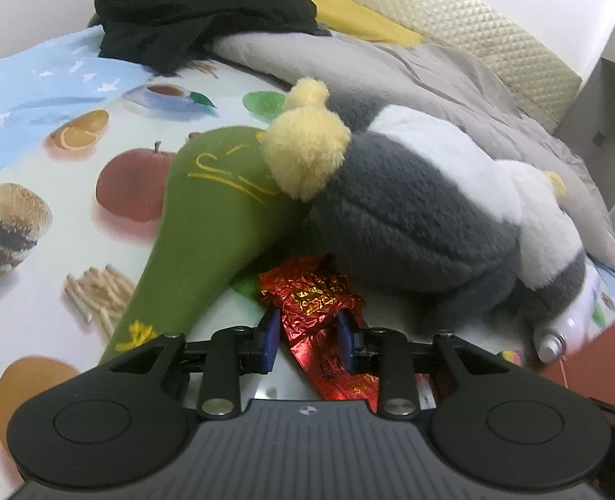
How far is the spot at (174, 45) from where the picture was taken? Use a full sentence.
=> From the viewpoint of this photo, the spot at (174, 45) is 33.3 cm away.
How far is the spot at (512, 164) from me, looking through this camera? Use a full sentence.
=> The spot at (512, 164) lies at roughly 22.0 cm from the camera.
Check whether the distance from the camera to the spot at (247, 315) is below 8 cm.
=> No
Estimate the distance between the camera and the spot at (368, 251). Use a full sentence.
=> The spot at (368, 251) sits 15.3 cm from the camera.
How much distance lies between the spot at (220, 360) and the spot at (394, 262), point to point? Use a full sentence.
=> distance from the spot at (220, 360) to the spot at (394, 262) is roughly 10.2 cm
